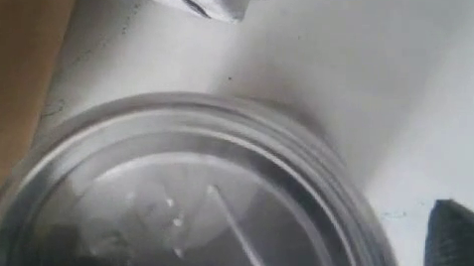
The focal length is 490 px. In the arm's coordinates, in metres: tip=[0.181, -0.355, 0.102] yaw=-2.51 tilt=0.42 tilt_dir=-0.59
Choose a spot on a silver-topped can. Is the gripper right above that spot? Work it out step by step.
Silver-topped can: pixel (184, 227)
Where the gripper would land: (240, 235)
Offset right in the picture ~ -0.005 m
Offset up in the picture ~ 0.009 m
Picture right, in the arm's axes = (cos(yaw), sin(yaw)) = (cos(-2.51), sin(-2.51)) = (-0.807, -0.590)
Picture up, in the arm's axes = (-sin(yaw), cos(yaw)) = (0.590, -0.807)
Move = offset right * picture right + offset up * picture up = -0.005 * (-0.807, -0.590) + 0.009 * (0.590, -0.807) = (0.009, -0.004) m
Target = tip + move = (0.181, -0.355) + (0.009, -0.004) = (0.190, -0.359) m
Distance to move = sqrt(0.009**2 + (-0.004)**2) = 0.010 m
Lined up (within 0.02 m)? 0.010 < 0.02, so yes
